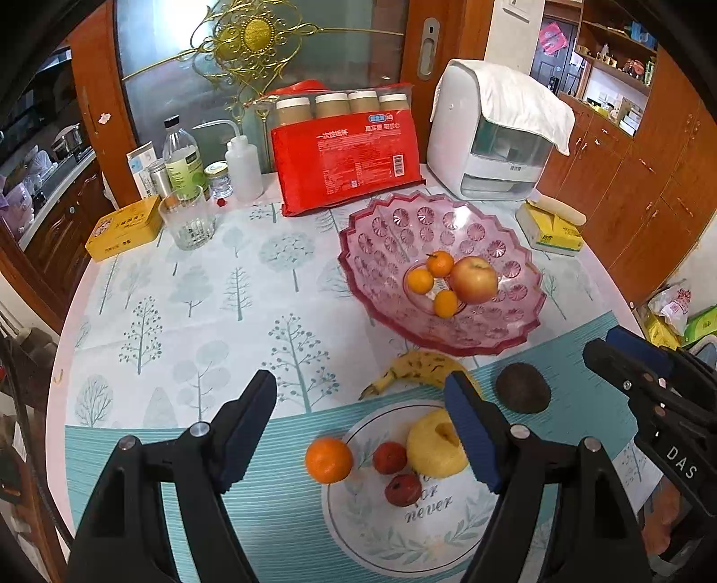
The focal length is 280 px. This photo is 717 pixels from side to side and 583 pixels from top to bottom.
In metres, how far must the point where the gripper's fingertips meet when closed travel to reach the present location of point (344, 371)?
0.180

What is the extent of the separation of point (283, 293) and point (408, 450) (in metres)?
0.249

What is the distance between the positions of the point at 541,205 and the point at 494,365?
33.9 cm

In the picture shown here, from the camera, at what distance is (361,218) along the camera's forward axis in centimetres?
36.2

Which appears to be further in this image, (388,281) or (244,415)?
(388,281)

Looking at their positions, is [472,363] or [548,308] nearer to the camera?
[472,363]

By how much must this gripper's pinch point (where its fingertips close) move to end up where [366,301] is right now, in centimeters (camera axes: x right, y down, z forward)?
(1.0, -3.7, 14.9)

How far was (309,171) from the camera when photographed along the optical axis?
0.399 metres

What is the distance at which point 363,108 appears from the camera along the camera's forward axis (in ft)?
1.294

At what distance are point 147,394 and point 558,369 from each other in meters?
0.559

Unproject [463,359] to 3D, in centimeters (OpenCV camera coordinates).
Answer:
(13.2, 6.9, 32.0)

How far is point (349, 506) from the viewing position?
219 millimetres

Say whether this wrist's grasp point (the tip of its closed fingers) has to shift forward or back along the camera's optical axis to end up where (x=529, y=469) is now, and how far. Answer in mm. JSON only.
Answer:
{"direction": "back", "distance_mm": 76}

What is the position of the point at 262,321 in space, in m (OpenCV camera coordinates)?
(-0.120, 0.023, 0.335)

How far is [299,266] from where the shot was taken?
1.283 feet

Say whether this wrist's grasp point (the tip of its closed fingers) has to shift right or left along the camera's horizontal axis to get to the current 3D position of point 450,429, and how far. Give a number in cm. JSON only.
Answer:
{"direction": "right", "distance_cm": 8.6}

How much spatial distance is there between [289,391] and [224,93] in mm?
576

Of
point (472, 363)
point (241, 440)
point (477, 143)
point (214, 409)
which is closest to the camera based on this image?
point (241, 440)

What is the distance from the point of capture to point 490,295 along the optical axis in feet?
1.065

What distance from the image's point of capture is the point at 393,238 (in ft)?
1.301

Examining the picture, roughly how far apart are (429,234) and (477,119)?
23.0cm

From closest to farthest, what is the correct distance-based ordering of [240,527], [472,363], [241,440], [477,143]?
[241,440], [240,527], [472,363], [477,143]

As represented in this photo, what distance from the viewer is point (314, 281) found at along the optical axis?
37.7 centimetres

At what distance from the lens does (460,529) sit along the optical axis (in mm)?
201

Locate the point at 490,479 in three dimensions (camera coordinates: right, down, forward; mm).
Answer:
(39, 52, 62)

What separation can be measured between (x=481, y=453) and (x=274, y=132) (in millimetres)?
448

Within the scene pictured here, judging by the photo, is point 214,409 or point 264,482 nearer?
point 264,482
